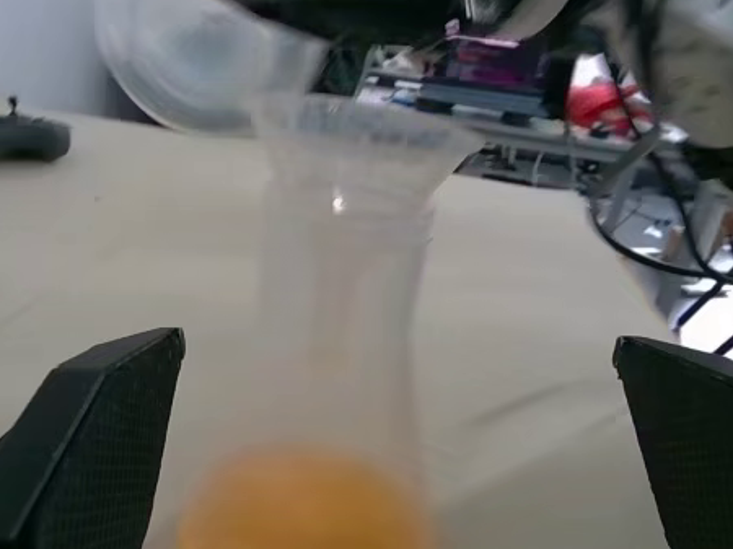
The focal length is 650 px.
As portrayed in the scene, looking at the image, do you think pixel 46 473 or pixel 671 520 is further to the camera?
pixel 671 520

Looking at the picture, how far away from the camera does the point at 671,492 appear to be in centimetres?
8.3

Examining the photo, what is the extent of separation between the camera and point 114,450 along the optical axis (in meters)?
0.07

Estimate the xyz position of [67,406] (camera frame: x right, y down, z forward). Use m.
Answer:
(-0.032, 0.014, 0.066)

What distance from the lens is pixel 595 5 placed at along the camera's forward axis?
23.4 centimetres

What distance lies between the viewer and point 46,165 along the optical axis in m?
0.63

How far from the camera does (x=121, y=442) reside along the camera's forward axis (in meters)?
0.07

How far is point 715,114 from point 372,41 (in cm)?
15.8

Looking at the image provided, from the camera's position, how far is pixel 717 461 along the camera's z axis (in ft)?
0.24

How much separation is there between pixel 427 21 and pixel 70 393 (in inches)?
7.55

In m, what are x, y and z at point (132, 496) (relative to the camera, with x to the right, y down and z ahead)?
(-0.028, 0.027, 0.075)

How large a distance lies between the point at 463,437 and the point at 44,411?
0.24 metres

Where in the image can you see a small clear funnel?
(351, 129)

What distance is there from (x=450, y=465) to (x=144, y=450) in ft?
0.69

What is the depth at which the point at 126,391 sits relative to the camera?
75 millimetres

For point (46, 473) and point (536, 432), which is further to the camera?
point (536, 432)

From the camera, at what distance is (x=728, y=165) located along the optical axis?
30.8 cm
